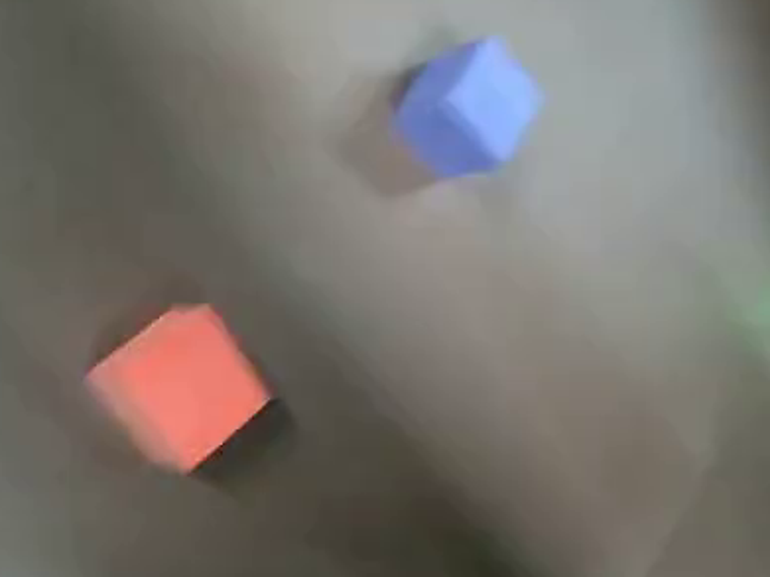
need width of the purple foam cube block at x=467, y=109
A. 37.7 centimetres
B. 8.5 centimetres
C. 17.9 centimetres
B.
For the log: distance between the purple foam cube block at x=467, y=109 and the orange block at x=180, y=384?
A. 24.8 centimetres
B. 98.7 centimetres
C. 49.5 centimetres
A.
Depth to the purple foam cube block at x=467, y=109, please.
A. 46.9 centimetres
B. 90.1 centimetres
A.
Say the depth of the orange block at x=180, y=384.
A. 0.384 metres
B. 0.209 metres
A.
